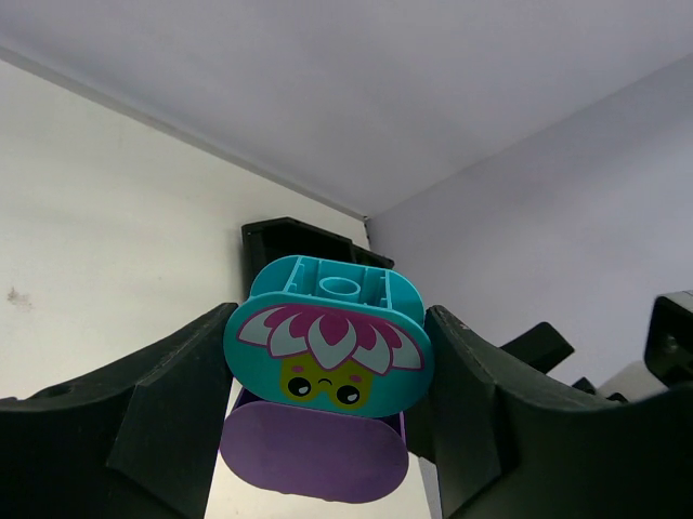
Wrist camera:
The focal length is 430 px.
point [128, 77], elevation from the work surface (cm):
2.1
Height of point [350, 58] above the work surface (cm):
23.4
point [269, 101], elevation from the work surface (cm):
10.5
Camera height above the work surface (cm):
41.7
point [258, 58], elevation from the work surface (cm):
15.1
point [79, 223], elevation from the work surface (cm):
0.0
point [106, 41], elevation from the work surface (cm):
5.2
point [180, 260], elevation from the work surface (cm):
0.0
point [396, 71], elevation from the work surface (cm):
26.5
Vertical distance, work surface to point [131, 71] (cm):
3.2
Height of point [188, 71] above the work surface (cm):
7.5
